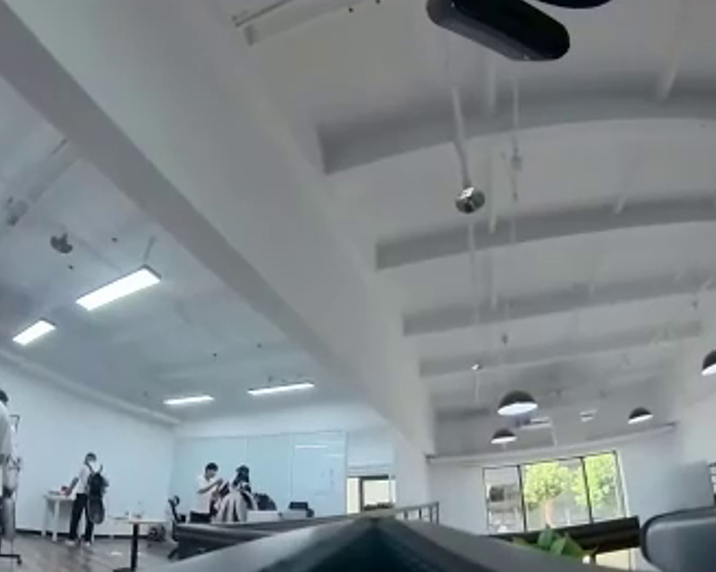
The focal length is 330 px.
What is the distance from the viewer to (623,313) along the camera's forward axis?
4.365 metres

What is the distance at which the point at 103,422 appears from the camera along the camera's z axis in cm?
483.6

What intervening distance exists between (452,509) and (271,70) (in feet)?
21.074

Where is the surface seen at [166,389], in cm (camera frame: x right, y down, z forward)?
(-376.2, 190.2, 572.7)

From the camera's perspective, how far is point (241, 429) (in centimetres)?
550.3

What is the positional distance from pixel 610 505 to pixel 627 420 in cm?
169.1

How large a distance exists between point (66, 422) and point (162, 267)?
3676mm

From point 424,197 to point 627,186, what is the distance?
7.020 ft

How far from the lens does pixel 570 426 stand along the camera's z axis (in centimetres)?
515.5

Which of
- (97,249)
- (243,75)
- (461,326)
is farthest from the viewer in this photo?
(461,326)

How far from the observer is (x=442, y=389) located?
592.9cm

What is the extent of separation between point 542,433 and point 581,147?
16.564ft

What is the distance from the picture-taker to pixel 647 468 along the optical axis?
171.60 inches

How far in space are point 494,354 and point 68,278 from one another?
6.545 m

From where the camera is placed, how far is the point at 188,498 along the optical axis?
482.9 cm

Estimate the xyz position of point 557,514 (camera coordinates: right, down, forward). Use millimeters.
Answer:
(3501, 3805, 4274)

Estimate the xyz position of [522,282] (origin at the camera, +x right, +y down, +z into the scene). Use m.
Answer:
(2.213, -0.099, 4.213)

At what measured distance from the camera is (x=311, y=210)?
2.394 m

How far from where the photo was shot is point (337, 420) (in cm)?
538.0

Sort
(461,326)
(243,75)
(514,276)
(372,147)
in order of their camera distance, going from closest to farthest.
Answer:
1. (243,75)
2. (372,147)
3. (514,276)
4. (461,326)

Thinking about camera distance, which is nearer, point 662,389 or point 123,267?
point 123,267

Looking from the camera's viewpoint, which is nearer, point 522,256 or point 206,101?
point 206,101

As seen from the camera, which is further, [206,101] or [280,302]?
[280,302]
